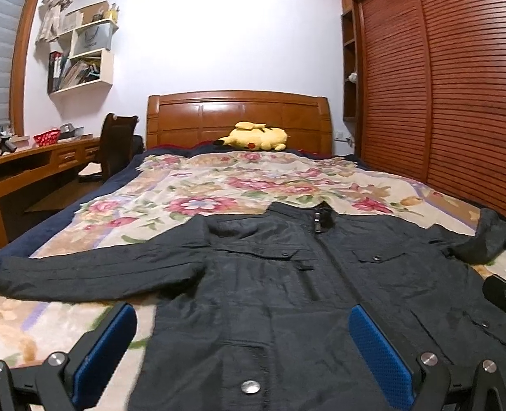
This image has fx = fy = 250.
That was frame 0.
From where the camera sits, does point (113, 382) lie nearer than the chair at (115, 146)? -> Yes
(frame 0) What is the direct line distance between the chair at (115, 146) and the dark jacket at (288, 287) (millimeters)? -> Around 1274 mm
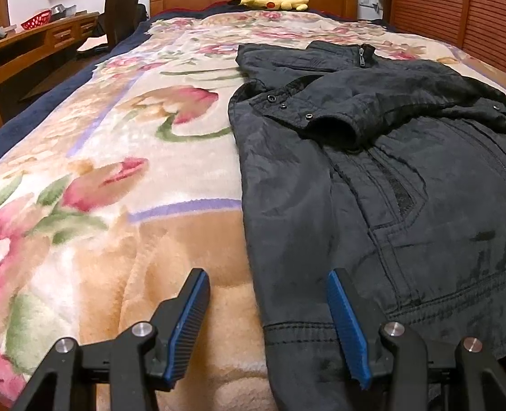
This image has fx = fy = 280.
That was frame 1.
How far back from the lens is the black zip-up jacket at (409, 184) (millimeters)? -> Around 173 mm
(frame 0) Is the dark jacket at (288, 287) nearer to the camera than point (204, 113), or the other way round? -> The dark jacket at (288, 287)
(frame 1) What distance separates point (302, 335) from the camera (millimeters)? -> Around 100 mm
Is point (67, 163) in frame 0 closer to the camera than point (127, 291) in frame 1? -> No
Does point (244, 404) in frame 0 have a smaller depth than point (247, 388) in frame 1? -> No
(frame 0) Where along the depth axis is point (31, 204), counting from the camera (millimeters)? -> Around 1000 mm
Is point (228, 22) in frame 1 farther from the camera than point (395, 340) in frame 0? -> Yes
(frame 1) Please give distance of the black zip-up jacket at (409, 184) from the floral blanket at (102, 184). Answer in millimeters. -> Around 243 mm
